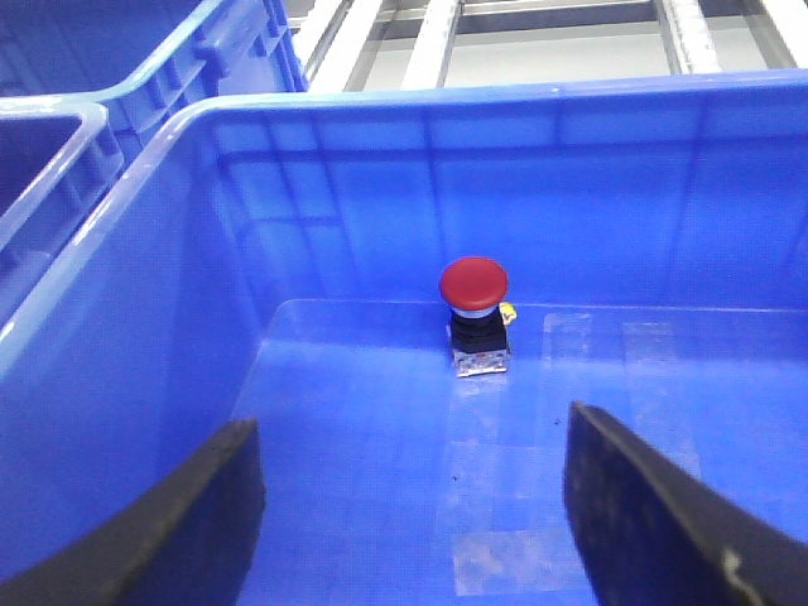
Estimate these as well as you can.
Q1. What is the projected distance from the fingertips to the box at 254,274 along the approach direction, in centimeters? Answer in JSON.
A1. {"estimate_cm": 29.5}

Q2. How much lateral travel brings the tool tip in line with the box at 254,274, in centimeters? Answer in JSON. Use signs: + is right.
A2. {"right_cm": -10.0}

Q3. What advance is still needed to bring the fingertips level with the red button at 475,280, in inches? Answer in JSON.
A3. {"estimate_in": 8.7}

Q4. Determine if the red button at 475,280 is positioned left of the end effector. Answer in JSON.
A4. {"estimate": false}

